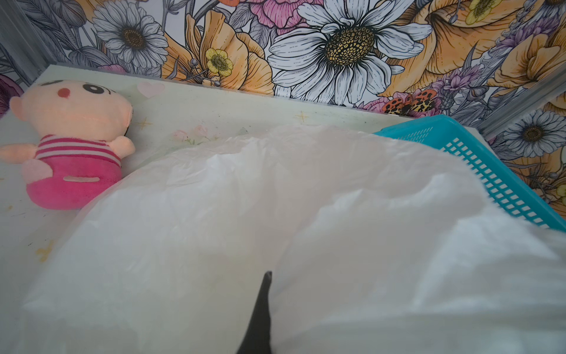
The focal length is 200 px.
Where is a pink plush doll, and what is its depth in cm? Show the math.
Pixel: (79, 116)
Edge pixels: (54, 209), (81, 82)
Size in the image = √((81 - 54)² + (209 - 82)²) = 130 px
True size ≈ 16.5 cm
Distance from the camera = focal length × true size / size in the image = 200 × 16.5 / 130 = 25.4 cm
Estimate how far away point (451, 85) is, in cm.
53.1
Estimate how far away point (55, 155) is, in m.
0.238
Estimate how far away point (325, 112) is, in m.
0.499
